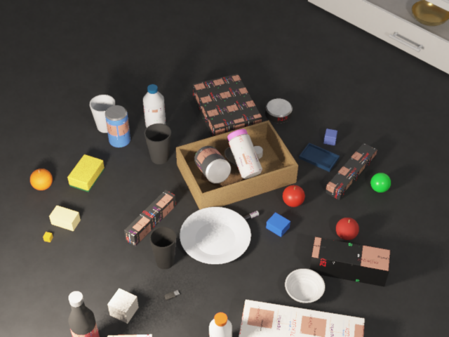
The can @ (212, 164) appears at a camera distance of 2.03 meters.
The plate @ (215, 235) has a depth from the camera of 2.02 meters.
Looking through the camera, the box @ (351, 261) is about 1.87 meters away.
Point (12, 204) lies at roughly 2.09 meters from the camera.
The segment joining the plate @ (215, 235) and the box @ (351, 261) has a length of 0.38 meters.
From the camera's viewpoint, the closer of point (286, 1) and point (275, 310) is point (275, 310).
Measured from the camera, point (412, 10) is 2.65 meters away.
